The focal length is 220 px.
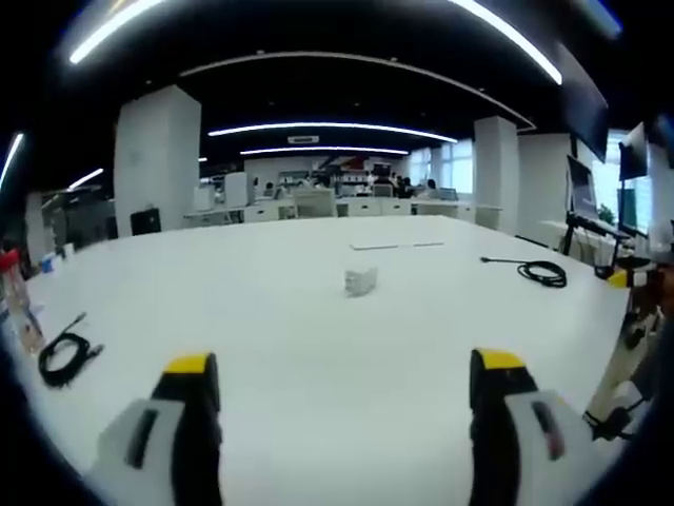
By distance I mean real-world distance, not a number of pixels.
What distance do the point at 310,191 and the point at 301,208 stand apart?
19.6cm

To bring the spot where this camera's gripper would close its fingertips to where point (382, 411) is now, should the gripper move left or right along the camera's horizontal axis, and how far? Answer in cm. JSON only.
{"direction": "right", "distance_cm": 3.5}

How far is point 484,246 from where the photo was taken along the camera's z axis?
0.61 metres

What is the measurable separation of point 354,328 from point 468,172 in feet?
19.46

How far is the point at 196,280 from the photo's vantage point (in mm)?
390

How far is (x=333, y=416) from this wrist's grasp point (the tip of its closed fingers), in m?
0.08

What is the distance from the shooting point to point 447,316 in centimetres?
27.0

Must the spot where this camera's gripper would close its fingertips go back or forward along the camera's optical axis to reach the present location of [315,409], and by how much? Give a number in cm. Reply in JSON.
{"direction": "forward", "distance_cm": 2.2}

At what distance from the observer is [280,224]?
1071 millimetres

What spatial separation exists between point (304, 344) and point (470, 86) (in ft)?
13.05

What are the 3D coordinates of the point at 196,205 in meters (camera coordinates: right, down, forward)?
(-1.738, -0.567, 2.206)

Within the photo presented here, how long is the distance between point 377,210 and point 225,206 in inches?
70.86

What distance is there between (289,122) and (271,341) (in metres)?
5.12

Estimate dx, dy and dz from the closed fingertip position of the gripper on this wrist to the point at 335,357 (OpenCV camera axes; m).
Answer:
(-0.004, 0.057, 0.086)

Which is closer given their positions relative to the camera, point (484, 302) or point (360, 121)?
point (484, 302)

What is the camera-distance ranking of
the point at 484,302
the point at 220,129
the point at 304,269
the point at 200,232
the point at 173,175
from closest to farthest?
the point at 484,302
the point at 304,269
the point at 200,232
the point at 173,175
the point at 220,129

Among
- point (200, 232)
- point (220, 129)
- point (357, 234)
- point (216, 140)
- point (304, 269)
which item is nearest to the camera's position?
point (304, 269)

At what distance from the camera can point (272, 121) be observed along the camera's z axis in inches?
164.31

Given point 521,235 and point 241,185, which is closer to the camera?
point 241,185

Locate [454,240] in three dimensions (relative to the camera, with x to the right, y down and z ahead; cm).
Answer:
(38.0, -3.9, 68.2)

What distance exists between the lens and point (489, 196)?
3.63m

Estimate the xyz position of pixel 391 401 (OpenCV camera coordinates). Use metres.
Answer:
(0.041, 0.124, 0.152)

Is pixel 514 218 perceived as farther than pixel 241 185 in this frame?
Yes

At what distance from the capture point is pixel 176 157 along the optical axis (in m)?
2.19

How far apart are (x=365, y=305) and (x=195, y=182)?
3.60 metres

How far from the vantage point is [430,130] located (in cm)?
471.3

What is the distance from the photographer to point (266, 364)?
19.6cm
